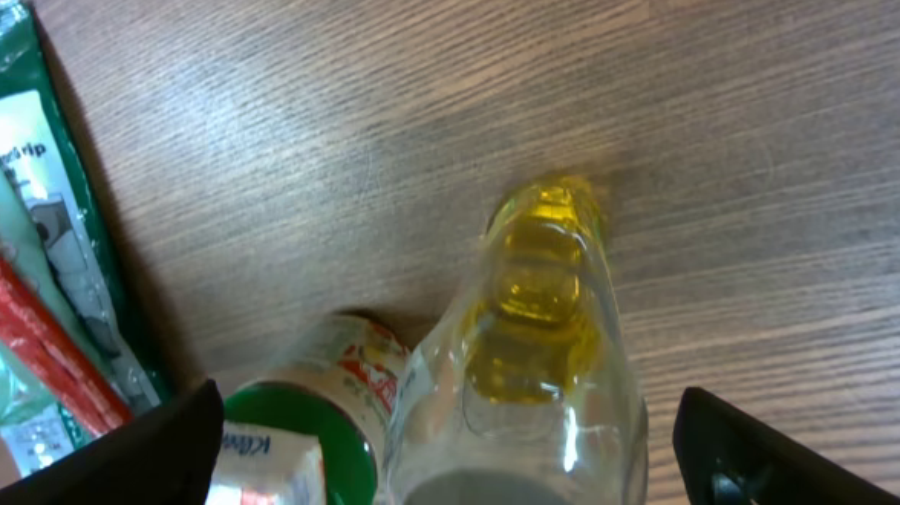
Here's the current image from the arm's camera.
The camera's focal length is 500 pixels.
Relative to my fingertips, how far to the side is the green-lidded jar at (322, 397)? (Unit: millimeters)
left 44 mm

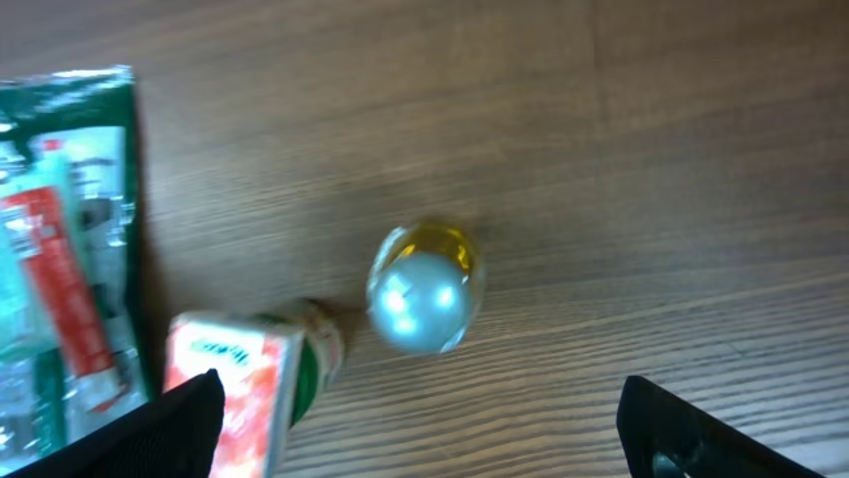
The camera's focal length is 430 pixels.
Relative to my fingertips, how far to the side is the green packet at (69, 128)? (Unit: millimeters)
left 249 mm

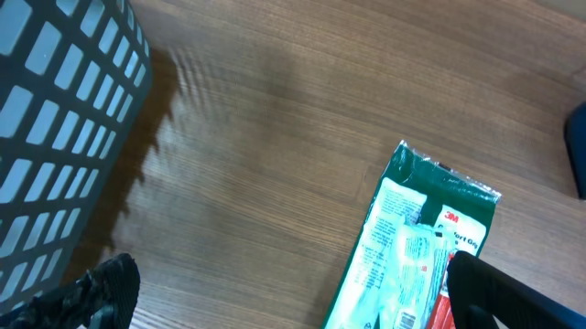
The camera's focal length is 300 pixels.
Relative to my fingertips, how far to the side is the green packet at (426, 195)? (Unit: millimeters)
right 145 mm

